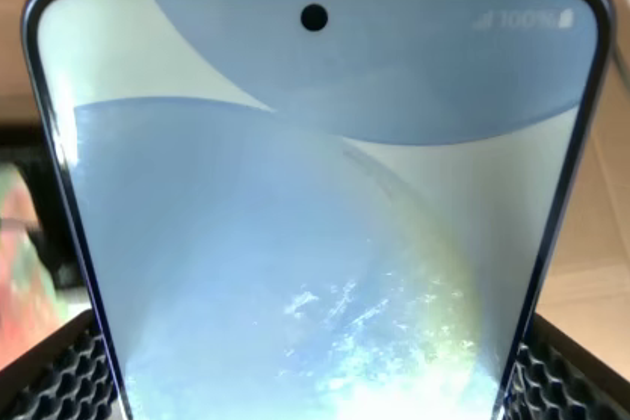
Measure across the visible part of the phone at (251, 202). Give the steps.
True size: about 7.6 cm
Opposite edges: (64, 202), (565, 202)
Size in pixels = 565 - 64 = 501 px
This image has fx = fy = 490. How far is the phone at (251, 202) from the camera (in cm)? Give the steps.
Depth = focal length * true size / size in pixels = 490 * 7.6 / 501 = 7.4 cm
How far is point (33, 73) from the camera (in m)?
0.067
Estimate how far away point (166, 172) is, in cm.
7.2
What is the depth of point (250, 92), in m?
0.066
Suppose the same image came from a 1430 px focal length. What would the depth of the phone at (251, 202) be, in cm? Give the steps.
Depth = focal length * true size / size in pixels = 1430 * 7.6 / 501 = 21.7 cm
